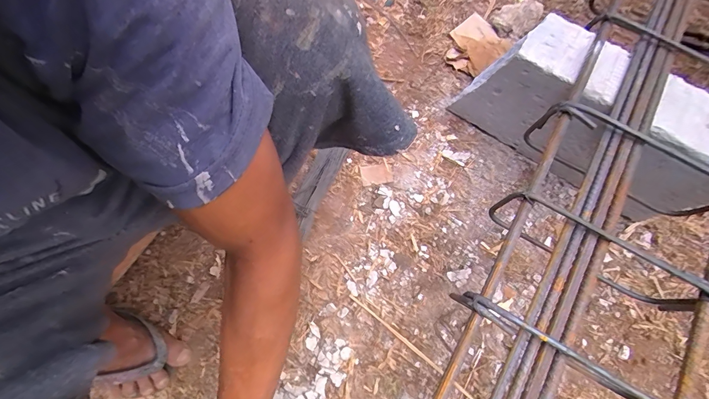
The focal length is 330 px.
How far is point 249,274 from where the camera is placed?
0.253 m

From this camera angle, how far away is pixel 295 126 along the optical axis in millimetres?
223

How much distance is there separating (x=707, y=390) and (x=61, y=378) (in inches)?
31.78

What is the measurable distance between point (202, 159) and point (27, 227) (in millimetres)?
164

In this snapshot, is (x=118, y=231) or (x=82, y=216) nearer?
(x=82, y=216)

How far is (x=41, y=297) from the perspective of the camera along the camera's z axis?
0.235 metres

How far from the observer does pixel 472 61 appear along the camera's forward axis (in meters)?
0.677

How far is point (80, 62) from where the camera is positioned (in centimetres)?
13.6

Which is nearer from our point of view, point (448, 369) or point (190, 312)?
point (448, 369)

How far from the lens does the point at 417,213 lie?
24.02 inches

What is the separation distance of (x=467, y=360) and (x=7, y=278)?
55.7 cm

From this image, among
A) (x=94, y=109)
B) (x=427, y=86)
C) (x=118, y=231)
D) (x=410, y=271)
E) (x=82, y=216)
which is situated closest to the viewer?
(x=94, y=109)

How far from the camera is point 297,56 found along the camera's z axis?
188 mm

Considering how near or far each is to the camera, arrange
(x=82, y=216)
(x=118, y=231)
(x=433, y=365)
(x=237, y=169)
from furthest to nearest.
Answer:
1. (x=433, y=365)
2. (x=118, y=231)
3. (x=82, y=216)
4. (x=237, y=169)

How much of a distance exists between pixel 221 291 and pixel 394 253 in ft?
1.002

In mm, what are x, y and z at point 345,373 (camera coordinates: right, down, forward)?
(-15, 276, 526)

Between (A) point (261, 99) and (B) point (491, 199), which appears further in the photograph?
(B) point (491, 199)

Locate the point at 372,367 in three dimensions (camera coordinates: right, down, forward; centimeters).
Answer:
(2.9, 26.8, 53.0)

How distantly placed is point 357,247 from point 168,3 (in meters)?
0.490

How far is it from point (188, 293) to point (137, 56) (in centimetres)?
51.3

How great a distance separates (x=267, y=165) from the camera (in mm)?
219

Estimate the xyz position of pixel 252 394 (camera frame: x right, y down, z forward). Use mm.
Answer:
(-90, 172, 293)

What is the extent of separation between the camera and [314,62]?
0.625ft
